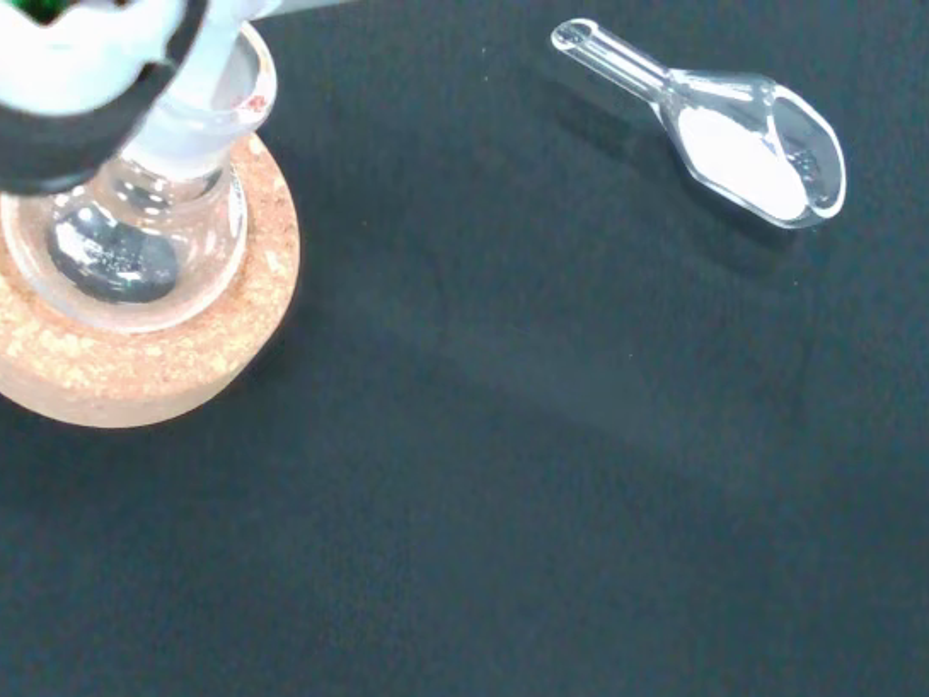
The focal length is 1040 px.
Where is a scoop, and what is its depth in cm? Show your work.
Location: (720, 121)
Edge pixels: (550, 36), (844, 191)
Apparent size = sqrt((844 - 550)**2 + (191 - 36)**2) = 332 px
Real size ~ 10.7 cm
Distance from the camera = focal length * real size / apparent size = 1040 * 10.7 / 332 = 33.5 cm
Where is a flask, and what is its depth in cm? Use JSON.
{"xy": [132, 249], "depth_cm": 21.5}
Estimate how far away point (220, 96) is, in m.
0.172
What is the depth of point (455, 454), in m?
0.276
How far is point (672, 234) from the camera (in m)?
0.321
